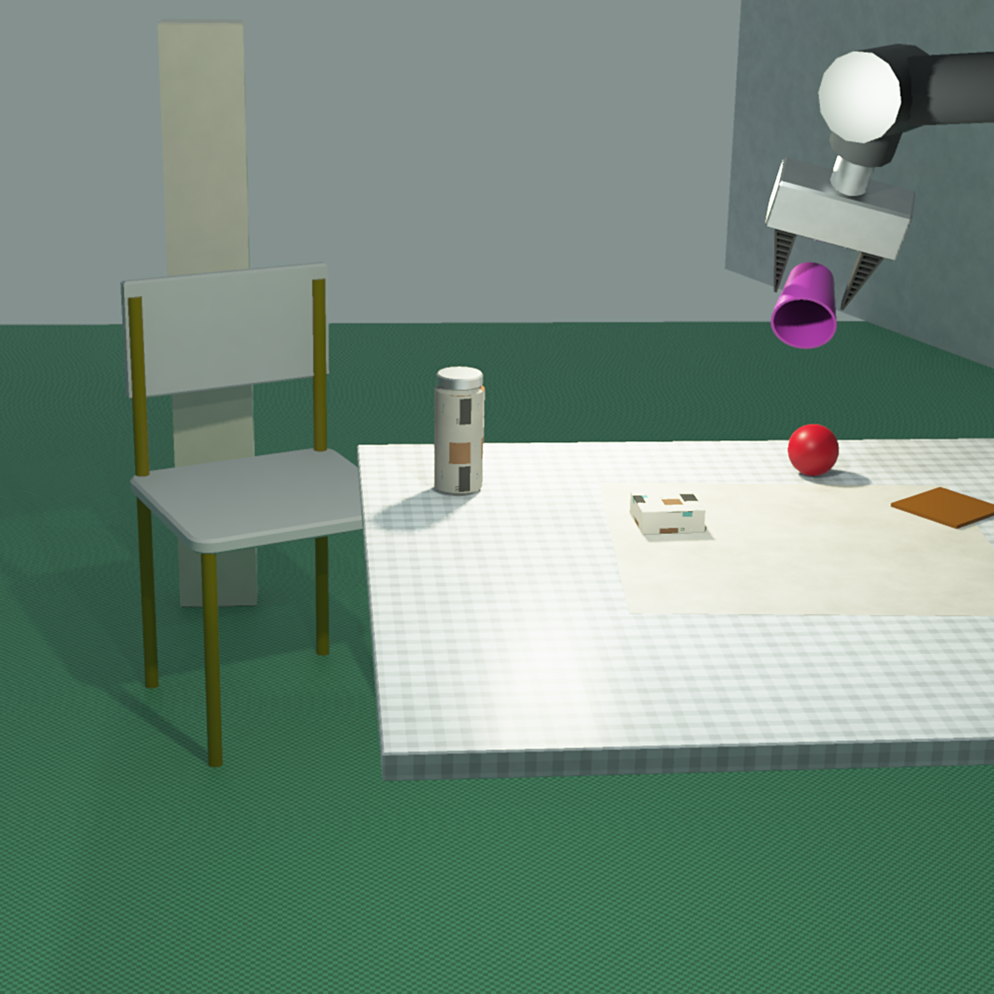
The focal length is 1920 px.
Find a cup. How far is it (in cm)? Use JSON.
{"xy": [806, 307], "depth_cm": 223.8}
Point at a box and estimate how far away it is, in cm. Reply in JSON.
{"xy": [667, 512], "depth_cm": 227.3}
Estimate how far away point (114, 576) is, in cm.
450.9
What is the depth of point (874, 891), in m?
3.256
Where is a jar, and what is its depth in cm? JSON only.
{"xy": [458, 431], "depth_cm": 235.9}
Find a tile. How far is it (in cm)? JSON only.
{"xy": [946, 507], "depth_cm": 237.4}
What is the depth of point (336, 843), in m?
3.370
